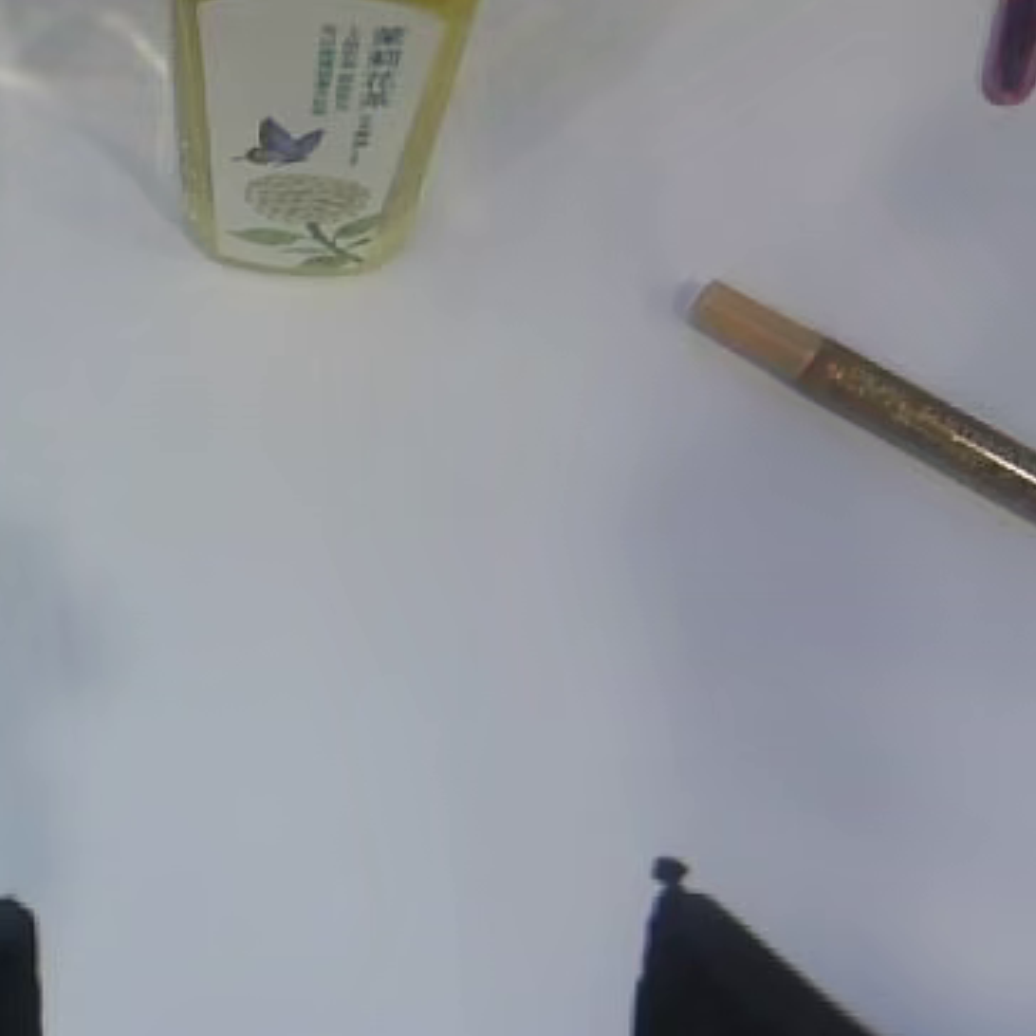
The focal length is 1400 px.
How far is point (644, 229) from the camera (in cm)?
37.6
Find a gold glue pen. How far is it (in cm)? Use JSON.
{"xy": [821, 368], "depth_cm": 36.3}
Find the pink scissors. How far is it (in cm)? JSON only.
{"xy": [1011, 49], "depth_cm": 38.9}
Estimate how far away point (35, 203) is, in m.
0.37
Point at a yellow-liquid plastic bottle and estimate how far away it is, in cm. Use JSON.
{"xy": [317, 92], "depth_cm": 27.3}
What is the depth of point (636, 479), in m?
0.37
